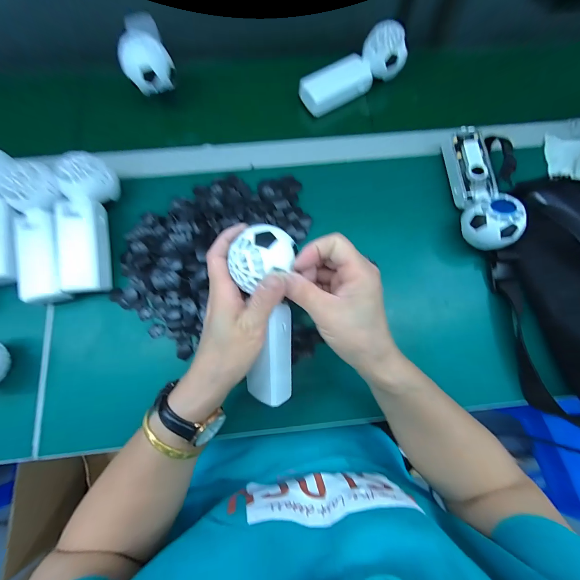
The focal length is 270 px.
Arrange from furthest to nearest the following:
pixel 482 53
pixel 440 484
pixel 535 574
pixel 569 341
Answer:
pixel 482 53 → pixel 569 341 → pixel 440 484 → pixel 535 574

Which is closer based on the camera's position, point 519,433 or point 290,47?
point 290,47

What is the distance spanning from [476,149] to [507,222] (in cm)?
12.5

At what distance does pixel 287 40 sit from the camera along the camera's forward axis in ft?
1.750

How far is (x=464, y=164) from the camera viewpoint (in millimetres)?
353

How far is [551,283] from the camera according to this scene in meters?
0.308

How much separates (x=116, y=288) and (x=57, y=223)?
0.095 m

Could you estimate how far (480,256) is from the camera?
1.141 feet

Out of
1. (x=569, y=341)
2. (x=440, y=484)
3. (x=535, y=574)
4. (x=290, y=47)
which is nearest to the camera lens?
(x=535, y=574)

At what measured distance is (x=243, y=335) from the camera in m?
0.211

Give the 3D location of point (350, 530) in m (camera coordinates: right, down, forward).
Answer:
(0.045, 0.179, 0.197)

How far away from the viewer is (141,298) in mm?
333

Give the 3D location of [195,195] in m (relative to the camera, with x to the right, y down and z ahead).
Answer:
(-0.129, -0.129, 0.363)

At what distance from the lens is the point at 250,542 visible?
182 mm

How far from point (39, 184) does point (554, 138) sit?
2.293 feet

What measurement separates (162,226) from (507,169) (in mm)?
466

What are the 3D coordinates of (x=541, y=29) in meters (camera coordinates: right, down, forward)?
(0.599, -0.622, 0.631)

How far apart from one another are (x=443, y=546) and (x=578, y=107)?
3.057 ft

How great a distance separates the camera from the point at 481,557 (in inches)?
7.69

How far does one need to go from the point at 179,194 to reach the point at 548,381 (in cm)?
53.5

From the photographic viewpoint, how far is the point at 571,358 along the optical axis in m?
0.300

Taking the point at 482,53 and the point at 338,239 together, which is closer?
the point at 338,239
